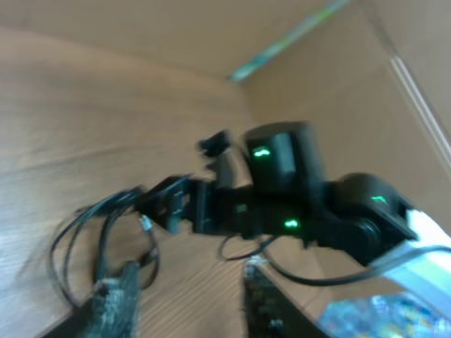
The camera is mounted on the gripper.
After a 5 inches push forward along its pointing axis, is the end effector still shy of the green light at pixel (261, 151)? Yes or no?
yes
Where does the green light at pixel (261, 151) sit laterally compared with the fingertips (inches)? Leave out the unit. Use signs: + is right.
+2.7
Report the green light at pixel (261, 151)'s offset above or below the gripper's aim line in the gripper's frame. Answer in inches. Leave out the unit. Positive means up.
-1.8
